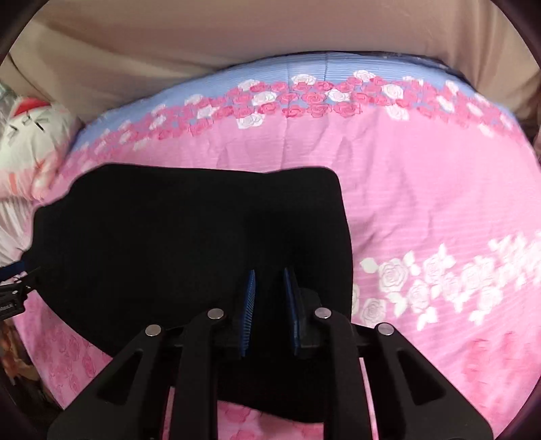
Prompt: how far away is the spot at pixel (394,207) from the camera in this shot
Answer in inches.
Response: Close to 5.9 inches.

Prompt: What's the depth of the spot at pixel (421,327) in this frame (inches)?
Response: Estimated at 4.0 inches.

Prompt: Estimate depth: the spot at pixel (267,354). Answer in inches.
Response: 4.3 inches or so.

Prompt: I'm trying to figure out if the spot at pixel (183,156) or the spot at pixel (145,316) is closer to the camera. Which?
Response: The spot at pixel (145,316) is closer.

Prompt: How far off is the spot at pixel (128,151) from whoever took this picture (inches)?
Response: It's 11.3 inches away.

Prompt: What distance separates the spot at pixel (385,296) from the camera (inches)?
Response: Approximately 4.8 inches.

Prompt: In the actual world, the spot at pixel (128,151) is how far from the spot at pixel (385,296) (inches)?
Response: Close to 16.0 inches.

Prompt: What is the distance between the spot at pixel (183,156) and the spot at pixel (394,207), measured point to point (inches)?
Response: About 9.4 inches apart.

